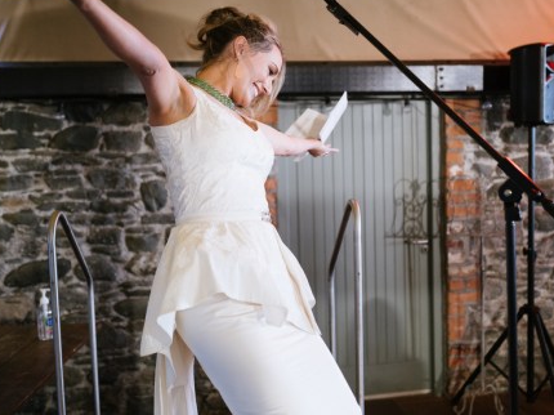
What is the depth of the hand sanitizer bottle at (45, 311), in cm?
301.3
